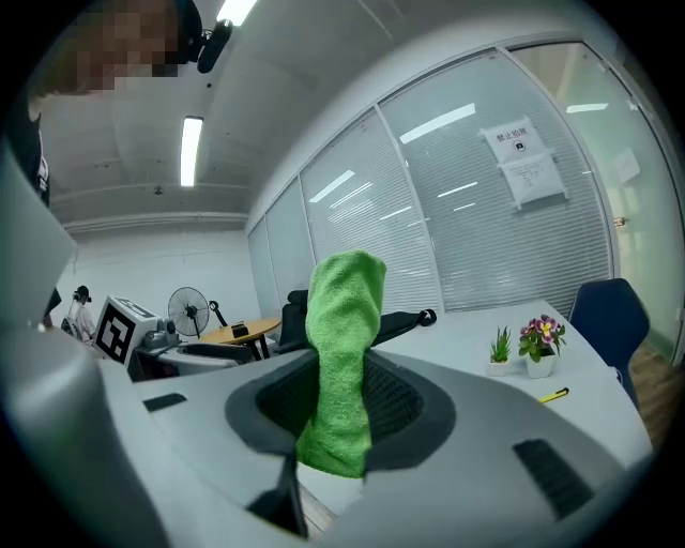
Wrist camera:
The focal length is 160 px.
From this vantage point, how far off is the point at x=334, y=275? -> around 0.11 m
From this vantage point, how far off is the point at x=295, y=152? -> around 1.68 m
From this vantage point, how far off is the point at x=381, y=213? -> around 1.09 m
